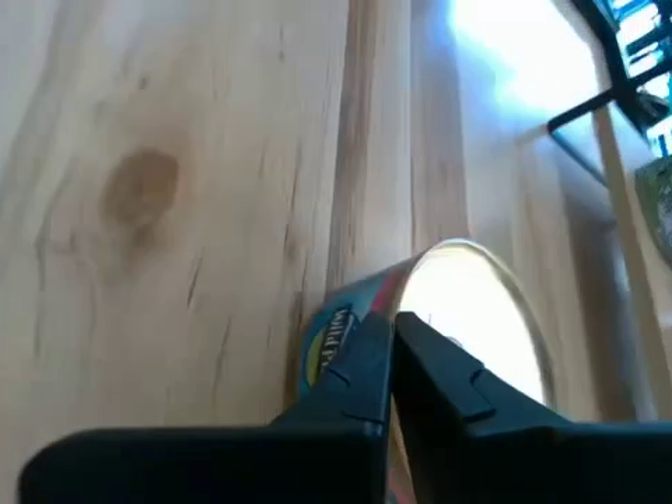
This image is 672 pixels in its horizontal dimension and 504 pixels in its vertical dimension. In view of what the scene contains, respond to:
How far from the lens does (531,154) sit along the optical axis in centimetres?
31.2

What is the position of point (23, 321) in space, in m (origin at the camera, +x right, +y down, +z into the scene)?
(-0.068, 0.015, 0.100)

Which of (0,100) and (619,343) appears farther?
(619,343)

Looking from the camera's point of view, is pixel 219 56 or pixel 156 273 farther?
pixel 219 56

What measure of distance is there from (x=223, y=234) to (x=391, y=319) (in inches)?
2.35

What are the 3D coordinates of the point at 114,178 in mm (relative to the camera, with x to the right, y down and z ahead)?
(-58, -19, 122)

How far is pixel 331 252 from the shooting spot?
16.5cm

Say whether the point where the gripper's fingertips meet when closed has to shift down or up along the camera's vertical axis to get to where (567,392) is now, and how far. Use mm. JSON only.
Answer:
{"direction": "down", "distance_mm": 60}

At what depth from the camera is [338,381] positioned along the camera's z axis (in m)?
0.071

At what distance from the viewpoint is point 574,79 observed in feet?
1.456

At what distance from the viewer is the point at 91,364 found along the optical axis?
0.348 ft

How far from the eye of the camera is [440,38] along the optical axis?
27.2 cm

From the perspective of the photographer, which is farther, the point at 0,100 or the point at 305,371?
the point at 305,371

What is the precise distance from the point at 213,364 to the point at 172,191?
50 millimetres

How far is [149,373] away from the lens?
113 millimetres

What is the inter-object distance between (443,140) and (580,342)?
0.510 feet

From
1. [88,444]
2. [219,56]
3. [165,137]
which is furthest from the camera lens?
[219,56]

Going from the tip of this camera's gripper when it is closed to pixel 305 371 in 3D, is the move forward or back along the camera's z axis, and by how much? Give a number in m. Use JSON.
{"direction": "forward", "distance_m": 0.029}

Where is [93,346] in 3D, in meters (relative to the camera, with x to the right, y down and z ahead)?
(-0.056, 0.022, 0.107)

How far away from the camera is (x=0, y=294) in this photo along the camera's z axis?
9.9 centimetres

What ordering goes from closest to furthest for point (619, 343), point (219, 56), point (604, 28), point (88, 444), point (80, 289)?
point (88, 444), point (80, 289), point (219, 56), point (619, 343), point (604, 28)

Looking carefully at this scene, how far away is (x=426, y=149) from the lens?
226 mm

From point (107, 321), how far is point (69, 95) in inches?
2.35

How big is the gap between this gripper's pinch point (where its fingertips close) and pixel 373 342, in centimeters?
2.3

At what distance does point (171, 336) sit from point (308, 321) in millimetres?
45

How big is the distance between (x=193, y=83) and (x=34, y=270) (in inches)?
2.97

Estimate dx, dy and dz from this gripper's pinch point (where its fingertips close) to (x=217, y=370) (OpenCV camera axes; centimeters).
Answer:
(-4.7, 1.3, 1.6)
